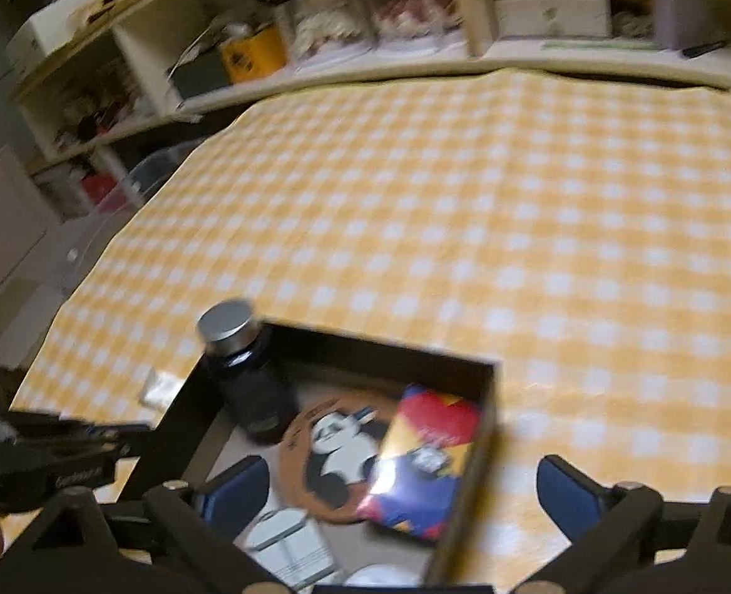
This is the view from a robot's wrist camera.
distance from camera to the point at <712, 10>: 45.0 centimetres
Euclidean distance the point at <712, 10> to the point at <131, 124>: 123.3 centimetres
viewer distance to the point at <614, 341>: 29.7 centimetres
